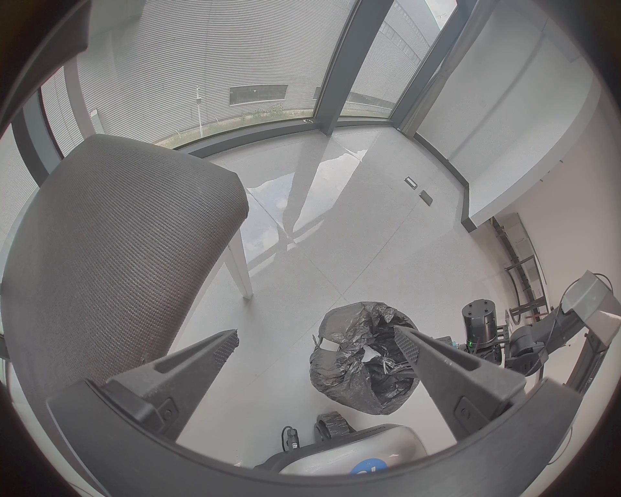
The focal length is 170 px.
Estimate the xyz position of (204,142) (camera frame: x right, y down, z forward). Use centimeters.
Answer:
(-51.3, -51.9, 63.9)

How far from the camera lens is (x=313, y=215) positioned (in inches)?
27.79

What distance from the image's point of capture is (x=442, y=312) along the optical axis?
67.6 cm

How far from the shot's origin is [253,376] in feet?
1.292

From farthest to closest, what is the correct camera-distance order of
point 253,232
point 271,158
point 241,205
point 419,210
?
point 419,210 → point 271,158 → point 253,232 → point 241,205

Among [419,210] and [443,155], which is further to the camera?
[443,155]

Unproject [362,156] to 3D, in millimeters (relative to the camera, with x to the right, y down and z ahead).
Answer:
(375, -672, 1082)

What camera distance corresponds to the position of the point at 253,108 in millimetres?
702

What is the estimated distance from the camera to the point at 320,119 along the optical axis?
3.371 feet

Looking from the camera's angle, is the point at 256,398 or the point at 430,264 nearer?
the point at 256,398

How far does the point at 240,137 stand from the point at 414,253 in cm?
108.9

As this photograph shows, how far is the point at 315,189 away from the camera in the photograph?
2.562 feet

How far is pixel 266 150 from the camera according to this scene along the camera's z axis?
814 mm

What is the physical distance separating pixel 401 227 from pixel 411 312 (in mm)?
456

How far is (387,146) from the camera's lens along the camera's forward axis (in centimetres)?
135.2

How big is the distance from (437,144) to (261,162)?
8.198 ft

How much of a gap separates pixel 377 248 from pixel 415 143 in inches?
81.74

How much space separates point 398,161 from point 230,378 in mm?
1739

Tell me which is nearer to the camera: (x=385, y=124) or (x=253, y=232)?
(x=253, y=232)

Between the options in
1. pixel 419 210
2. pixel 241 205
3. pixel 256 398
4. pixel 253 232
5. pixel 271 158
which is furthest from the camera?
pixel 419 210

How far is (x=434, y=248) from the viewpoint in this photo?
2.855 ft

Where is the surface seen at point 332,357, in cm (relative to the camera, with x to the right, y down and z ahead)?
(3.9, 19.1, 26.6)

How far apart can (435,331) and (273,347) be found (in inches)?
27.84
